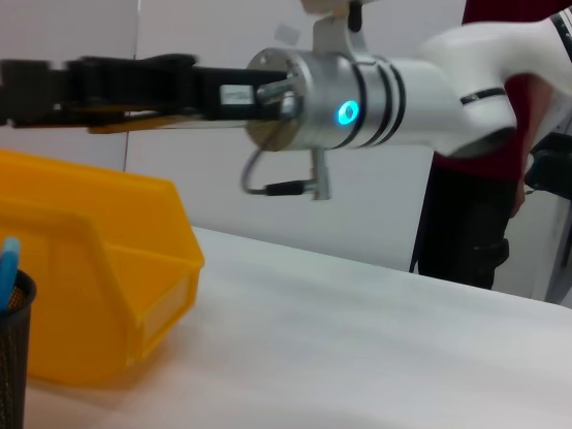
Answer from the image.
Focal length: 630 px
Input: the depth at point (76,193)? Round it. Reply in plain English.
Output: The depth is 50cm.
Input: Tell me: point (173,344) or point (140,67), which is nearer the camera? Reply in plain English.
Output: Point (140,67), by the look of it.
Input: camera to point (364,31) distance pls
Round it. Reply in plain English.
Output: Approximately 76cm.
Input: What distance separates point (490,349) from the camera? Round it. Reply in plain English.
Output: I'd estimate 59cm.
Input: Please compute the straight-line distance between point (490,349) and point (173,344). Round it. Reply in plain English.
Output: Around 29cm, point to point.
